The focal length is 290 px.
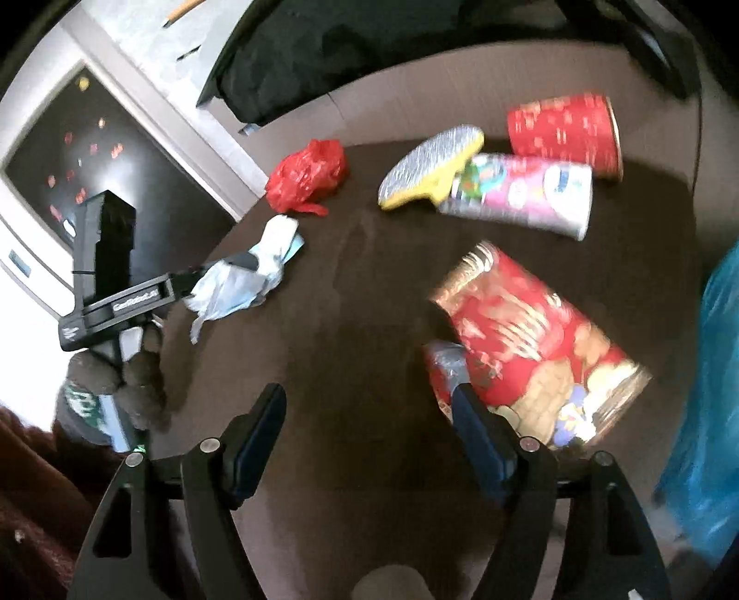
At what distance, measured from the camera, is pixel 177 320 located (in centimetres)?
37.3

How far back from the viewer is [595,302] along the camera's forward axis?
111 millimetres

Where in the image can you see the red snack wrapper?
[531, 332]

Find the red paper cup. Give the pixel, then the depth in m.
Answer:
(561, 131), 0.127 m

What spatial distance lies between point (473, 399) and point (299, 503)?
0.114 meters

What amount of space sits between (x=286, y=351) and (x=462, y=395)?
14.1 cm

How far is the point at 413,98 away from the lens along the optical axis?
252mm

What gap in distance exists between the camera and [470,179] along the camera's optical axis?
0.167m

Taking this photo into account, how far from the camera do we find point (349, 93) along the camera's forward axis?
0.298 meters

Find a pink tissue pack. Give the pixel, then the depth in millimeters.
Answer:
[522, 196], 144 millimeters

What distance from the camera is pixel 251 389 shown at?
200mm

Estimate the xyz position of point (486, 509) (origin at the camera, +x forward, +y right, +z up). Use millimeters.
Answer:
(90, 50, -83)

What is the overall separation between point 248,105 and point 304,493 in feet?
2.048

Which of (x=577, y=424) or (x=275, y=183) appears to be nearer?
(x=577, y=424)

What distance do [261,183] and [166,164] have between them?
1575mm

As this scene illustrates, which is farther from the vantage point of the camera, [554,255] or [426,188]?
[426,188]

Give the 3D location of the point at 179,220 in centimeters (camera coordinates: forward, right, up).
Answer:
(177.5, -146.7, 71.2)

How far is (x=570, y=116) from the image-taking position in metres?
0.116

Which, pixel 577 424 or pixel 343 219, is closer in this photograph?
pixel 577 424

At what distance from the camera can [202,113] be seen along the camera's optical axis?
0.556 metres
